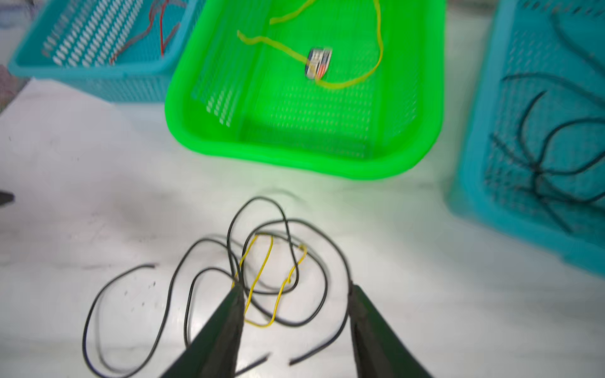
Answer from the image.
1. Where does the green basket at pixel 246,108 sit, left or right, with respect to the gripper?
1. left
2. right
1
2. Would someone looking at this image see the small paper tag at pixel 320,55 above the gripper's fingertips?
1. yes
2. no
1
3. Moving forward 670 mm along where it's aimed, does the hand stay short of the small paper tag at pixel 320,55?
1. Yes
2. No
2
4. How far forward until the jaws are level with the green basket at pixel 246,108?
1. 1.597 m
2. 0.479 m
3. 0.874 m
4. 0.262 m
4
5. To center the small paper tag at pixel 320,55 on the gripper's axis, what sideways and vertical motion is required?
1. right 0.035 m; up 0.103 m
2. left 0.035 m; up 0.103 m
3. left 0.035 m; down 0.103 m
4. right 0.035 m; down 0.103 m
1
